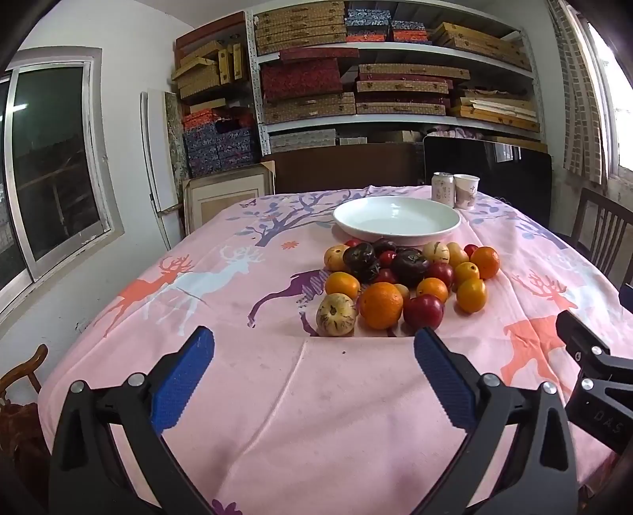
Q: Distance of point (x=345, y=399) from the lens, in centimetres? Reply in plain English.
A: Roughly 16.8 cm from the viewpoint.
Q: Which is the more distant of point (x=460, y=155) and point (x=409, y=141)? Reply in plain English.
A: Looks like point (x=409, y=141).
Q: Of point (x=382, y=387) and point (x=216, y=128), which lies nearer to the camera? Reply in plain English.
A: Point (x=382, y=387) is closer to the camera.
